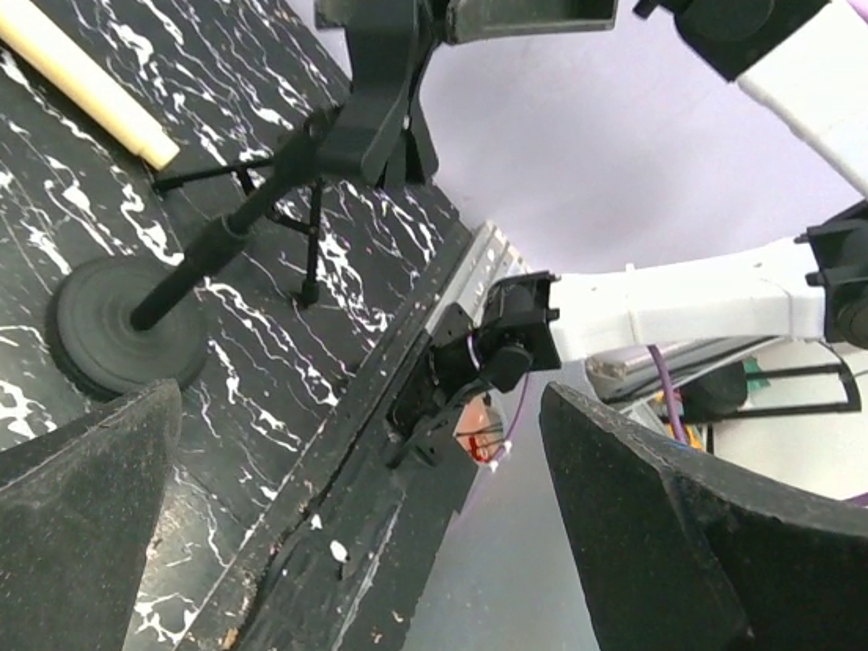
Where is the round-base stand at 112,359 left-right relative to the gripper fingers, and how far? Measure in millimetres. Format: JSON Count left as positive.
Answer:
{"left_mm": 169}
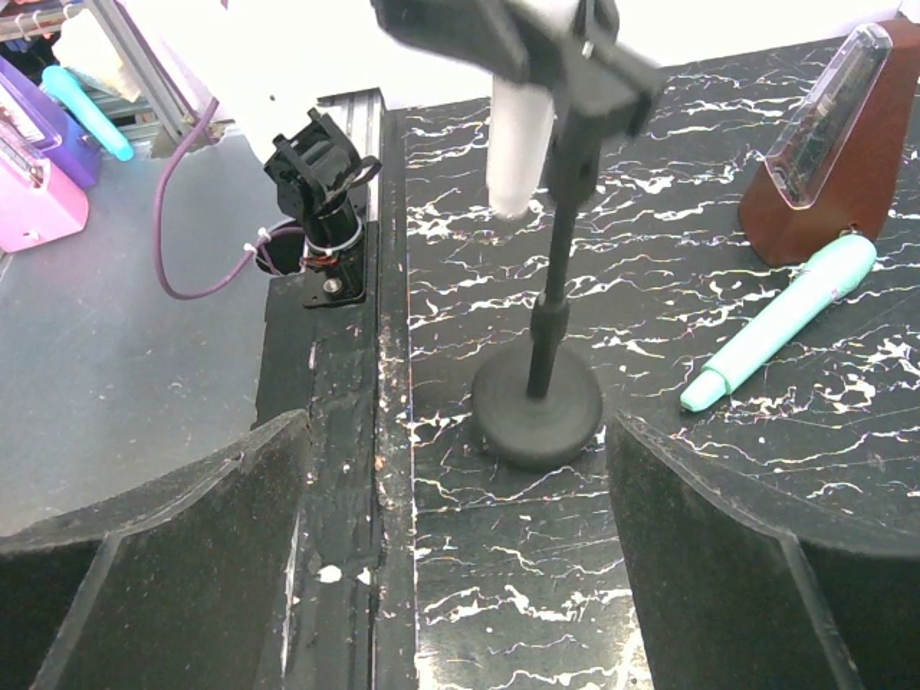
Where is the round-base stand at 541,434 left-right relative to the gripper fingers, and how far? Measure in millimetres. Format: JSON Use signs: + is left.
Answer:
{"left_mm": -65}
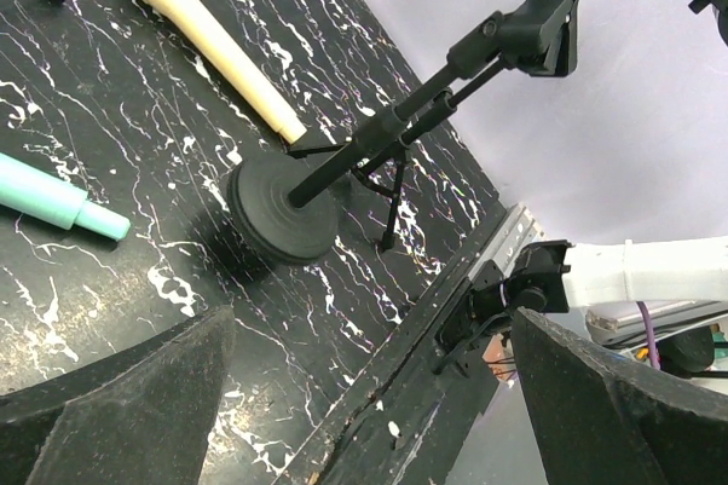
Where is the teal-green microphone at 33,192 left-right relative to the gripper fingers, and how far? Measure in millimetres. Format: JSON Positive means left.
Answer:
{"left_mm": 240}
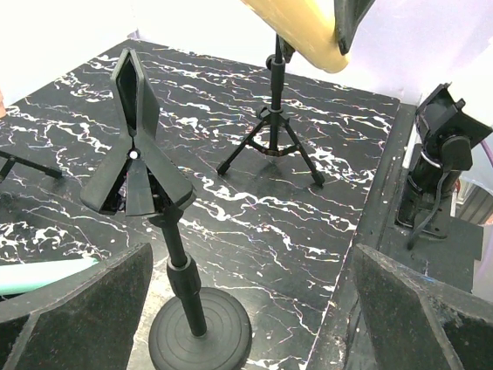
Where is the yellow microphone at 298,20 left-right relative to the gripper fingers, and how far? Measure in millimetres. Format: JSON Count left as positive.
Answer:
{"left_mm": -25}
